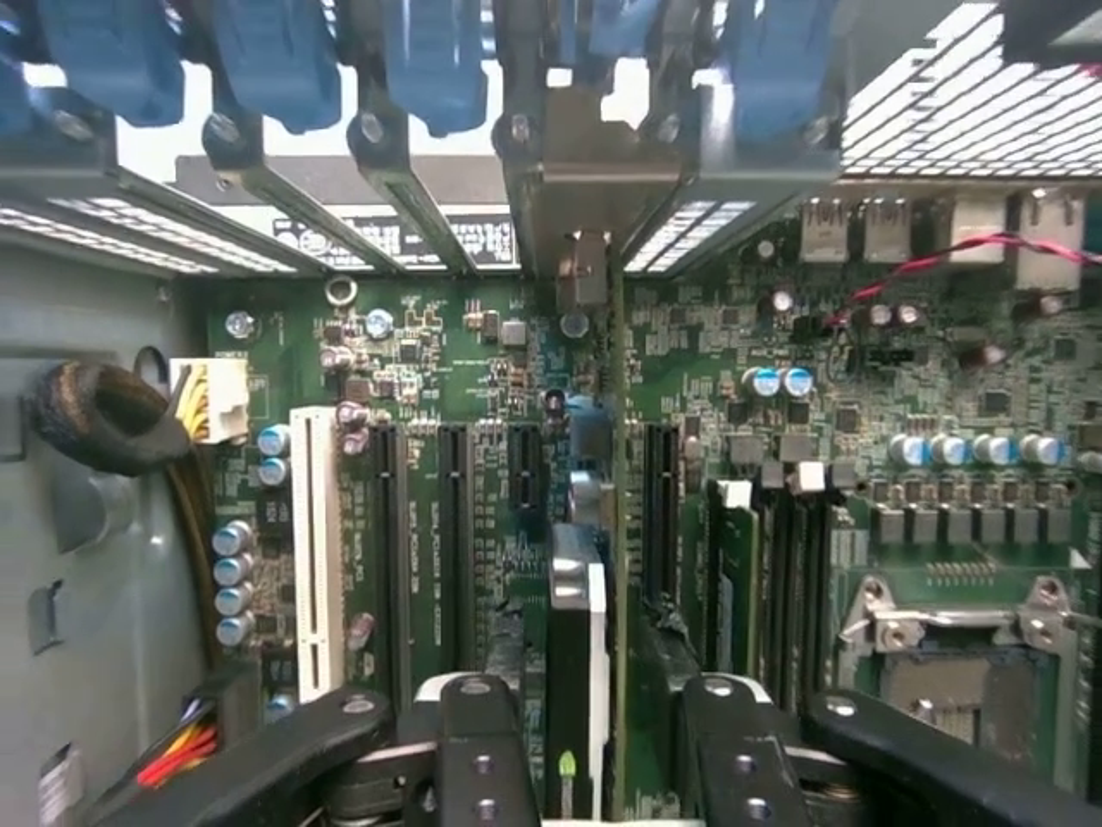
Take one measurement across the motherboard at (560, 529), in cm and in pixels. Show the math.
Actual size ≈ 26.8 cm
Edge pixels: (215, 553), (1090, 493)
Size in the image = √((1090 − 215)² + (553 − 493)²) = 877 px
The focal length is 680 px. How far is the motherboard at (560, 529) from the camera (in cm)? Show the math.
Distance from the camera = focal length × actual size / size in the image = 680 × 26.8 / 877 = 20.8 cm
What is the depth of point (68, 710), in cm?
15.4
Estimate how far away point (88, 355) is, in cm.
16.1
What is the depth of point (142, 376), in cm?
18.5
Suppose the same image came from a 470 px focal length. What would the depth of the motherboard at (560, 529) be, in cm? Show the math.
Distance from the camera = focal length × actual size / size in the image = 470 × 26.8 / 877 = 14.4 cm
